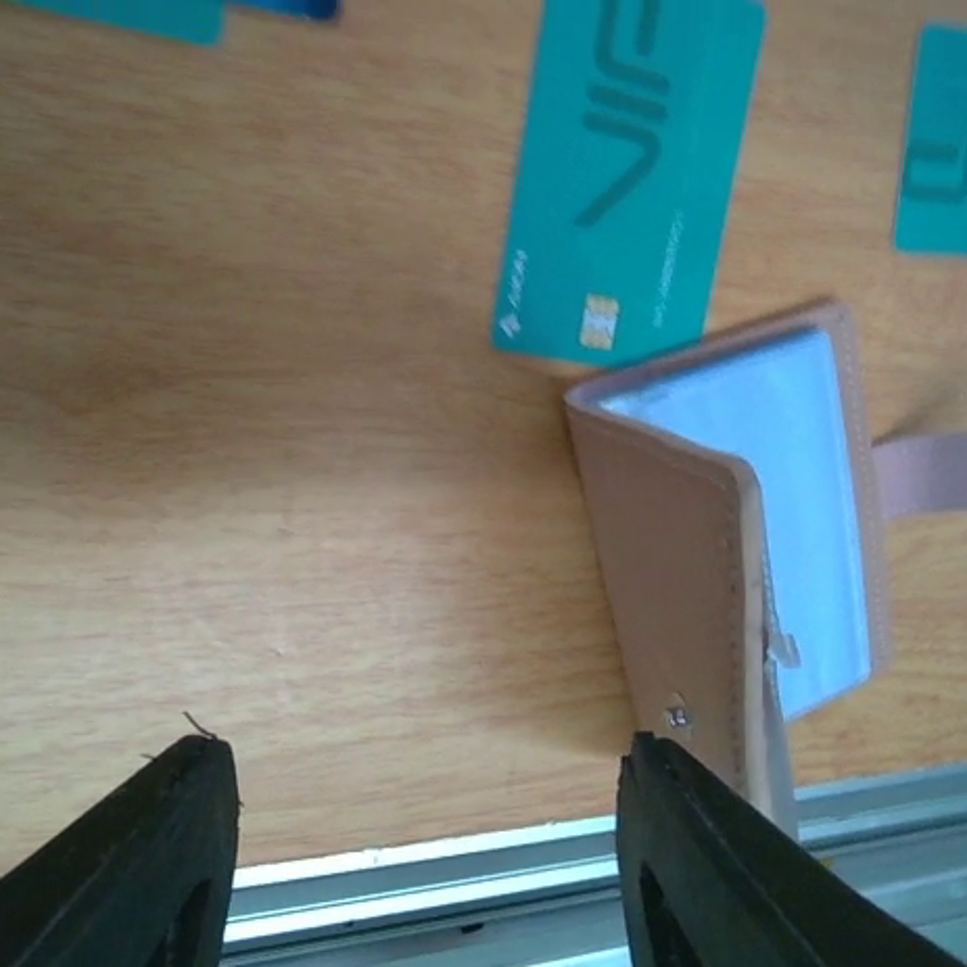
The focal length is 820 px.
lateral correction for the card holder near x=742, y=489:
Right 1.8 inches
lateral correction for the blue VIP card near x=963, y=199:
Right 5.4 inches
lateral correction for the large teal VIP card near x=644, y=82:
Right 1.8 inches
tool-frame up/down offset to the large teal VIP card near x=644, y=82:
Up 3.0 inches
the blue VIP card near x=963, y=199 forward distance from tips along the approach axis:
6.0 inches
